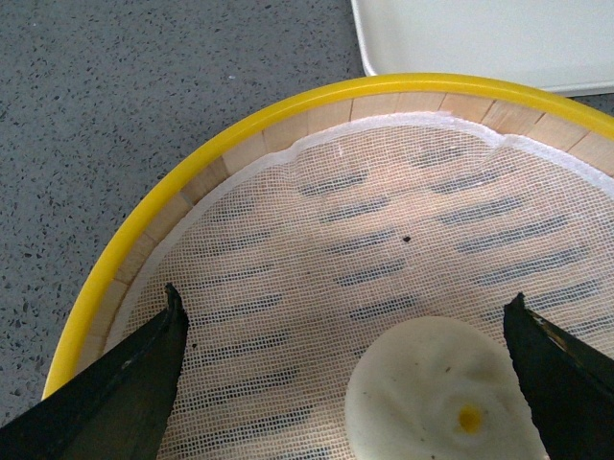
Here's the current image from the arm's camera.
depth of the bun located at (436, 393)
0.105 m

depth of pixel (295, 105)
0.132 m

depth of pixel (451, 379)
0.106 m

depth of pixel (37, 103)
0.216 m

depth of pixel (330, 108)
0.137 m

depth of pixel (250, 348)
0.136 m

